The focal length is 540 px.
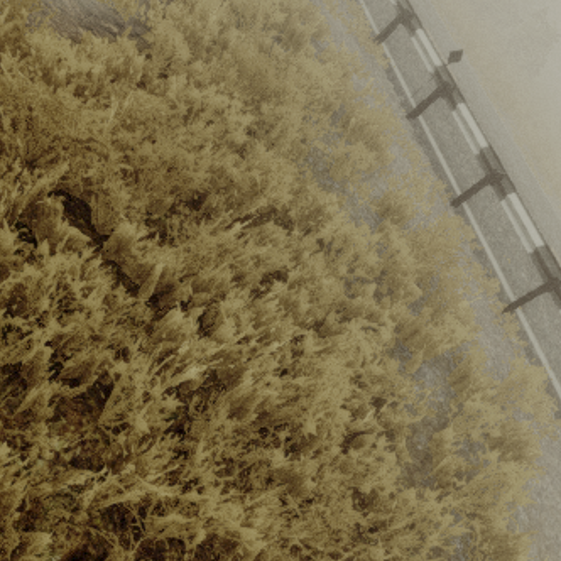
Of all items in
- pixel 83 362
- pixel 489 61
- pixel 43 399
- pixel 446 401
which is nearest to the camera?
pixel 43 399

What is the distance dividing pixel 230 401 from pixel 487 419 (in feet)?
8.39

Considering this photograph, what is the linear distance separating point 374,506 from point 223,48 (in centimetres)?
500

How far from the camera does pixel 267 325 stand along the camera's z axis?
13.1 ft

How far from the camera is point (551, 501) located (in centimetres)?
550

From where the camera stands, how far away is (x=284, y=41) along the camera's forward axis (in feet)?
23.9

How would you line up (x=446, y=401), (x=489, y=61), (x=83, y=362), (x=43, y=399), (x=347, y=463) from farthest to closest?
(x=489, y=61), (x=446, y=401), (x=347, y=463), (x=83, y=362), (x=43, y=399)

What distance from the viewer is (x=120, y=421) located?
9.35 ft

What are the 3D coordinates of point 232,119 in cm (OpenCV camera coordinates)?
(-37, -136, 470)

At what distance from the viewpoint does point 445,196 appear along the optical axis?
8.26 metres

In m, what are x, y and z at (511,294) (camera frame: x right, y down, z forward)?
(3.52, 0.22, 7.80)

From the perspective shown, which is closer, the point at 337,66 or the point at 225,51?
the point at 225,51

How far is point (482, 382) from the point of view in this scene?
5.17m

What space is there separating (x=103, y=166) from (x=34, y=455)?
192 centimetres

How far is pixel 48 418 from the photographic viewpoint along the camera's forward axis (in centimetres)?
290

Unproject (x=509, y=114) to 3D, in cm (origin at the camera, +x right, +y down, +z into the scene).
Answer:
(888, -642, 1993)

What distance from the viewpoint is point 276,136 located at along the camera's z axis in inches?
214

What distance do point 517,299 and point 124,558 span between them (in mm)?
6384

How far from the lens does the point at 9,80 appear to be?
141 inches

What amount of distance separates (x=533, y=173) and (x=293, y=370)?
549 inches

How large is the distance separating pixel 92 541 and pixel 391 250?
3861mm

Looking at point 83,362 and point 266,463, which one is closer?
point 83,362

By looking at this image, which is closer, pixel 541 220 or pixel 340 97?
pixel 340 97
